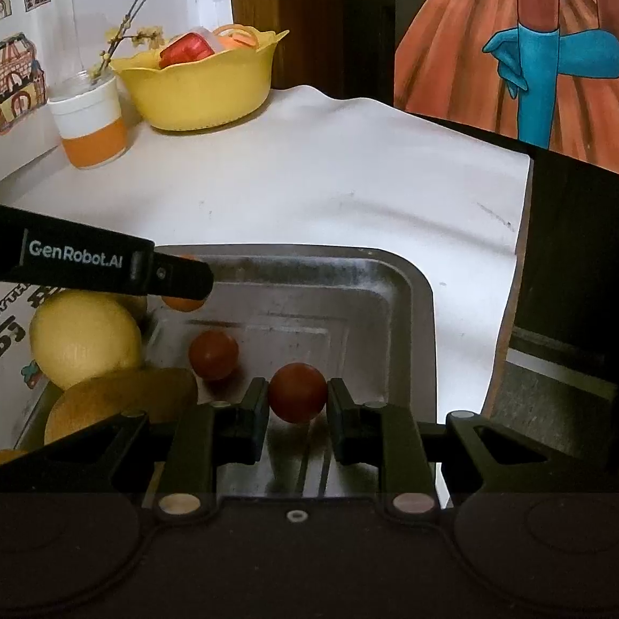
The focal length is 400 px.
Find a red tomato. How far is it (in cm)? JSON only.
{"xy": [296, 392], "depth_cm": 13.1}
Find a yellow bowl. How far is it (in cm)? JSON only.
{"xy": [202, 84], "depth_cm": 37.1}
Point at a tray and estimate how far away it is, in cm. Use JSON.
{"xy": [404, 298], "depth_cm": 20.8}
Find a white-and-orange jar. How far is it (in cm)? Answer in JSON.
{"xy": [93, 124], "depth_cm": 36.8}
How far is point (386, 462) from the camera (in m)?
0.070
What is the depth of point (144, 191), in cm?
35.3
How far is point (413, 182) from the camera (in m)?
0.336
